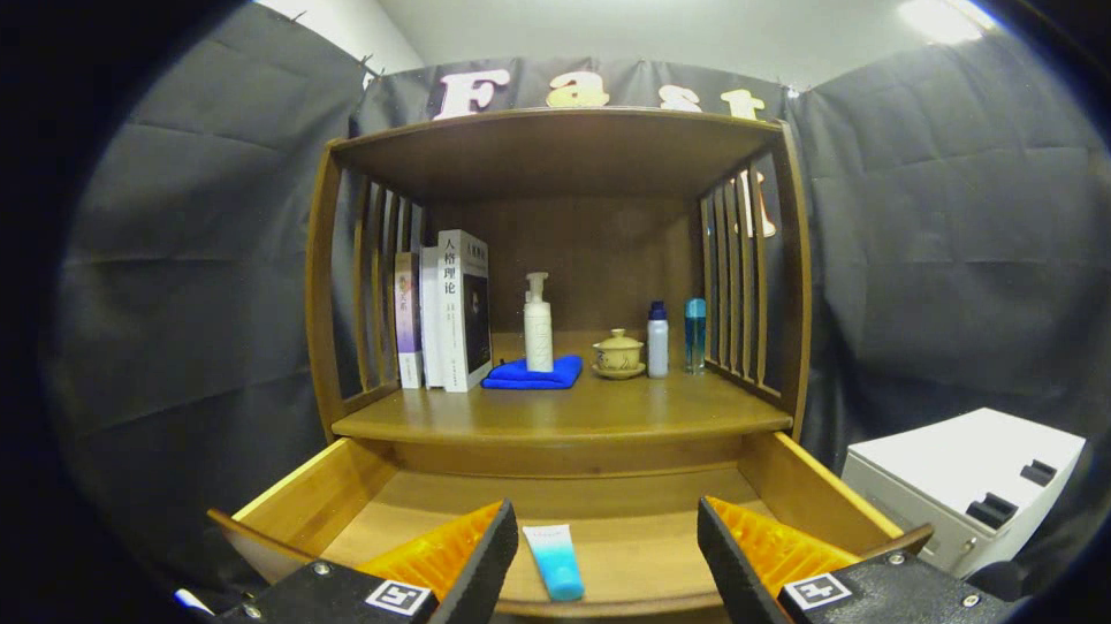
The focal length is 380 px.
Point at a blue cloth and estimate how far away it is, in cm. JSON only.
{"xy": [511, 375], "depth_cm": 55.5}
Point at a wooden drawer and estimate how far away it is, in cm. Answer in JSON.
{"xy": [373, 491], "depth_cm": 38.2}
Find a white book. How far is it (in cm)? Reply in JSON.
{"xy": [465, 364], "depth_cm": 52.6}
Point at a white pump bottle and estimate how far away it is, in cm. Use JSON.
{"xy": [537, 310], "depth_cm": 58.2}
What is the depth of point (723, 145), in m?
0.387
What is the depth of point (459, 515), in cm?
37.1
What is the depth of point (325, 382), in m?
0.342
